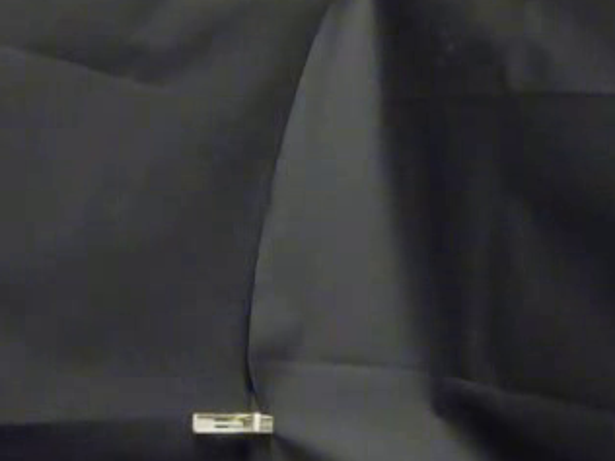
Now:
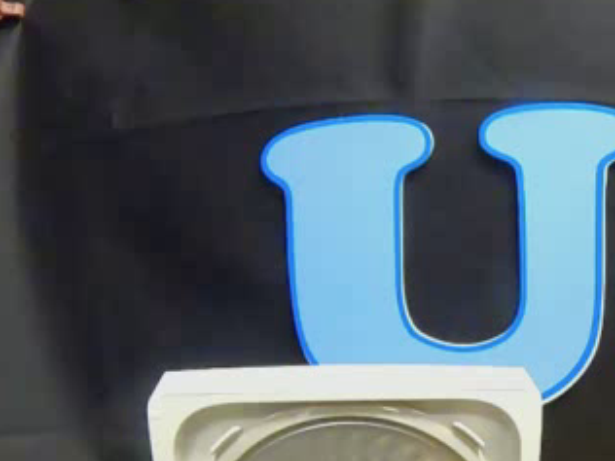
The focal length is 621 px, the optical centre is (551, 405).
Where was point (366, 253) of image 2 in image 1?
out of view
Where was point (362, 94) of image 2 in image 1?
out of view
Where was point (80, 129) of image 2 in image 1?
[464, 84]
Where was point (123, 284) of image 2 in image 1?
[509, 238]
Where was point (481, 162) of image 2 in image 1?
out of view
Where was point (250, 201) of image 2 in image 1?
out of view
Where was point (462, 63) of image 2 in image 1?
out of view
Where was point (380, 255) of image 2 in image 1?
out of view
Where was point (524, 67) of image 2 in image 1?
out of view
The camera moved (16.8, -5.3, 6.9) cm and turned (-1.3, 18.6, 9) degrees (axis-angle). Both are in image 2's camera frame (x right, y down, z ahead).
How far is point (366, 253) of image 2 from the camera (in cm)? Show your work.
In image 1: out of view, so can't triangulate
Depth by eye ≈ 52.2 cm
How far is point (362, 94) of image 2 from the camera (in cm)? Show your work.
In image 1: out of view, so can't triangulate
Depth by eye ≈ 47.9 cm
